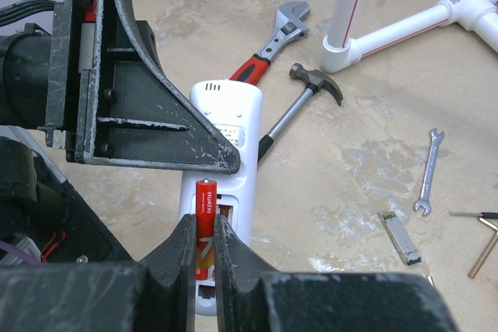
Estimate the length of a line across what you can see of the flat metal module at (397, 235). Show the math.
Real span ≈ 5.6 cm
Endpoints: (384, 212), (414, 263)
Span in pixels = √((414 - 384)² + (263 - 212)²) = 59 px
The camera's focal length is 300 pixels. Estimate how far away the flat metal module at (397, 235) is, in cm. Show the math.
Distance from the camera = focal length × real span / span in pixels = 300 × 5.6 / 59 = 28.5 cm
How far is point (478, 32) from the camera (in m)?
0.380
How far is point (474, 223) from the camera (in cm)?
30.5
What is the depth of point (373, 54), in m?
0.409
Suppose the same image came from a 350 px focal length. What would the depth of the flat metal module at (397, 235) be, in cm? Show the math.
Distance from the camera = focal length × real span / span in pixels = 350 × 5.6 / 59 = 33.2 cm
